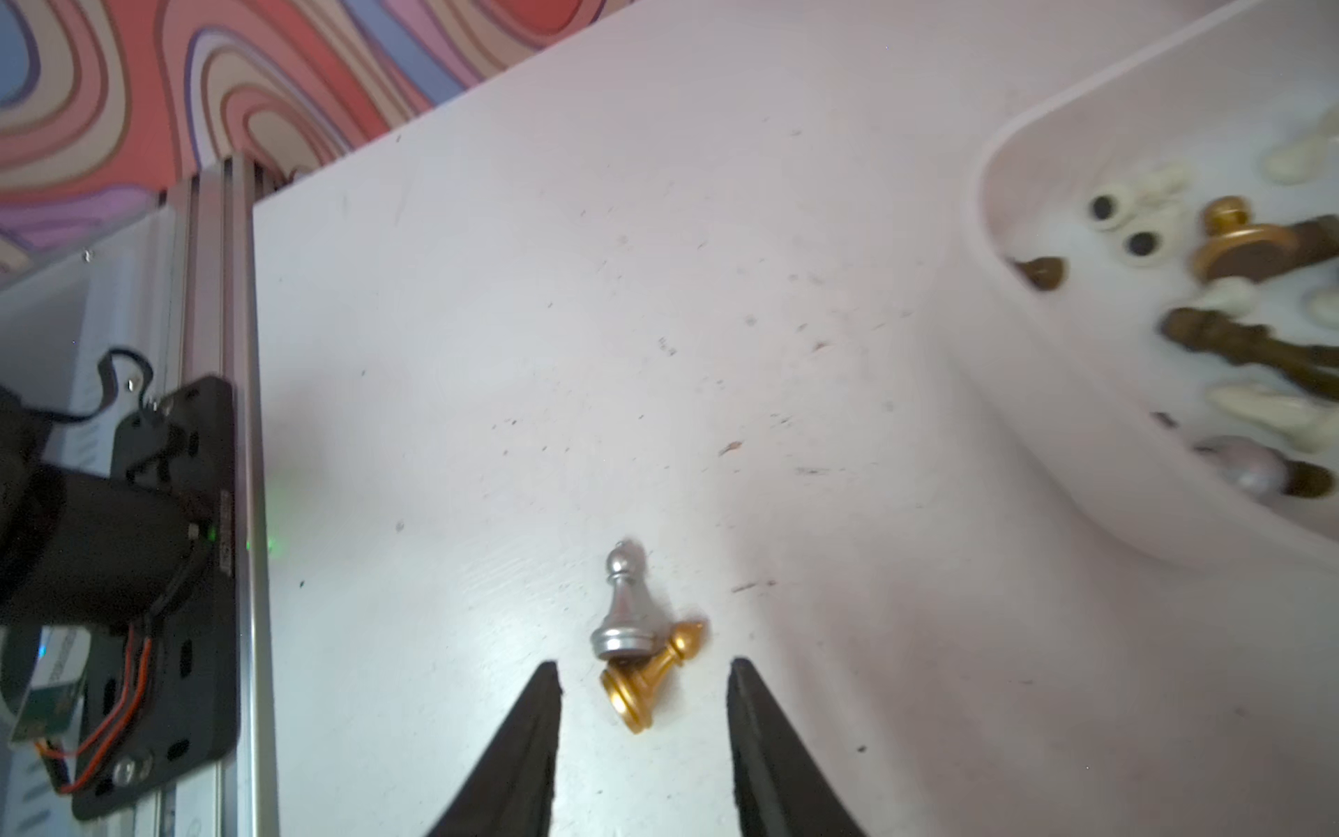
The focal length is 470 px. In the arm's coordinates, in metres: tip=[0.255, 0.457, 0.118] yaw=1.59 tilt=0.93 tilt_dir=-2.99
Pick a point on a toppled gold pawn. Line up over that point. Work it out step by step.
Toppled gold pawn: pixel (650, 678)
Spot straight below the gripper: (692, 673)
Offset right in the picture ~ -0.016 m
Offset up in the picture ~ -0.002 m
Picture right, in the arm's axes = (cos(yaw), sin(yaw)) = (cos(1.59), sin(1.59)) = (-0.019, 1.000)
Picture up, in the arm's axes = (-sin(yaw), cos(yaw)) = (-1.000, -0.019)
Move = offset right * picture right + offset up * picture up = -0.016 * (-0.019, 1.000) + (-0.002) * (-1.000, -0.019) = (0.002, -0.016) m
Target = tip + move = (0.255, 0.457) + (0.002, -0.016) = (0.257, 0.441) m
Distance to move = sqrt(0.002**2 + (-0.016)**2) = 0.016 m
Already lined up (within 0.02 m)? 0.016 < 0.02, so yes
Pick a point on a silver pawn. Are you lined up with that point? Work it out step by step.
Silver pawn: pixel (625, 608)
Spot straight below the gripper: (692, 673)
Offset right in the picture ~ -0.027 m
Offset up in the picture ~ 0.022 m
Picture right, in the arm's axes = (cos(yaw), sin(yaw)) = (cos(1.59), sin(1.59)) = (-0.019, 1.000)
Picture up, in the arm's axes = (-sin(yaw), cos(yaw)) = (-1.000, -0.019)
Move = offset right * picture right + offset up * picture up = -0.027 * (-0.019, 1.000) + 0.022 * (-1.000, -0.019) = (-0.021, -0.027) m
Target = tip + move = (0.255, 0.457) + (-0.021, -0.027) = (0.234, 0.430) m
Distance to move = sqrt((-0.021)**2 + (-0.027)**2) = 0.034 m
Lined up (within 0.02 m)? 0.034 >= 0.02, so no
